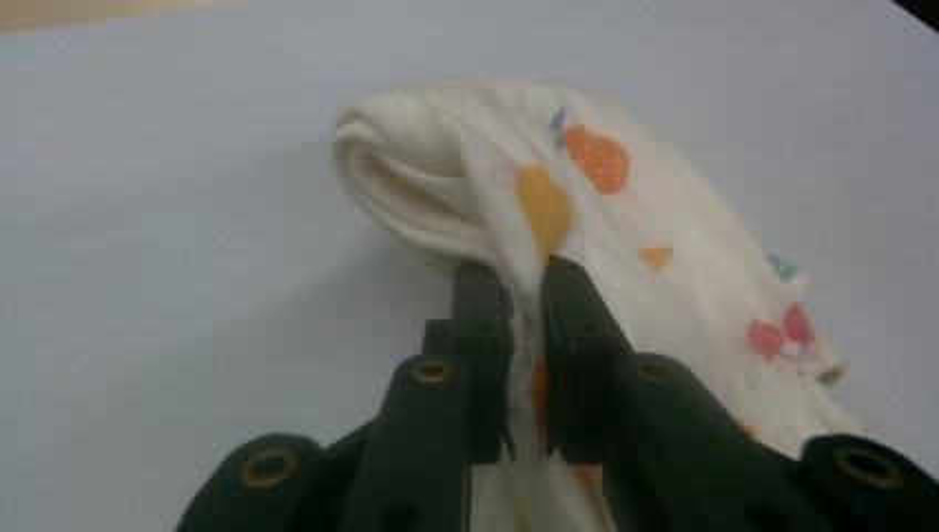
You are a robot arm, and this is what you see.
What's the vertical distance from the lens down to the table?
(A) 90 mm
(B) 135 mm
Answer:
(B) 135 mm
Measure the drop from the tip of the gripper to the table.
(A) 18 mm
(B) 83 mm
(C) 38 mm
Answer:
(C) 38 mm
